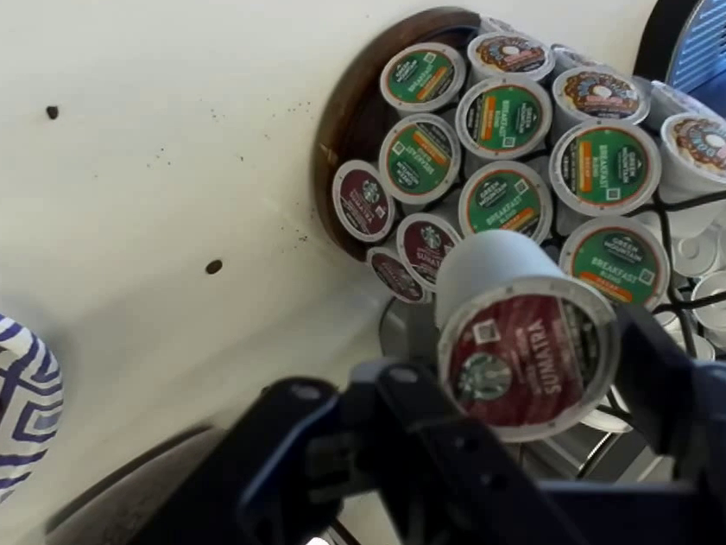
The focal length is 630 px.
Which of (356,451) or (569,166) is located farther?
(569,166)

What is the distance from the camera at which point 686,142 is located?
280 millimetres

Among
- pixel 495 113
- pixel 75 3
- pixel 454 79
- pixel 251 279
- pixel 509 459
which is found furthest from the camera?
pixel 251 279

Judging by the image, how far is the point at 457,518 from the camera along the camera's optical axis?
8.3cm

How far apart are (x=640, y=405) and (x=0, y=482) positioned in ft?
1.087

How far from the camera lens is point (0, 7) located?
26.3 cm

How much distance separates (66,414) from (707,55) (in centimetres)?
66.5

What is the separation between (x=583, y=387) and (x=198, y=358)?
32.6 centimetres

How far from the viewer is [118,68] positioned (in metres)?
0.305

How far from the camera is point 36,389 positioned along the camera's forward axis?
12.93 inches

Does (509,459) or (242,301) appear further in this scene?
(242,301)

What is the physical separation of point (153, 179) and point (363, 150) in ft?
0.390

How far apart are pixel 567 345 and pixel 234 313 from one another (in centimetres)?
31.3

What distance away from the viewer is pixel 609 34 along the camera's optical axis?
1.847ft

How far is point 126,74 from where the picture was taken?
1.011 feet

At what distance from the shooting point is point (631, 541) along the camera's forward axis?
0.083 m

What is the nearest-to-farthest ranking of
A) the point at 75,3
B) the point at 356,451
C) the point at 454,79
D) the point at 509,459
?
the point at 509,459 < the point at 356,451 < the point at 75,3 < the point at 454,79

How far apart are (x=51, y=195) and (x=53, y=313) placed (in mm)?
70

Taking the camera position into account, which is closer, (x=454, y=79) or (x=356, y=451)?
(x=356, y=451)

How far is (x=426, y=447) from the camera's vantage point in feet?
0.310

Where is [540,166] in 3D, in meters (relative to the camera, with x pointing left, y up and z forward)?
(-0.089, 0.053, 0.312)

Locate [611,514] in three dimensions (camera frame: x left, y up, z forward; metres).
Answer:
(-0.035, -0.034, 0.088)

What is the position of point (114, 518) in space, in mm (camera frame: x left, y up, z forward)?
(163, -162, 430)
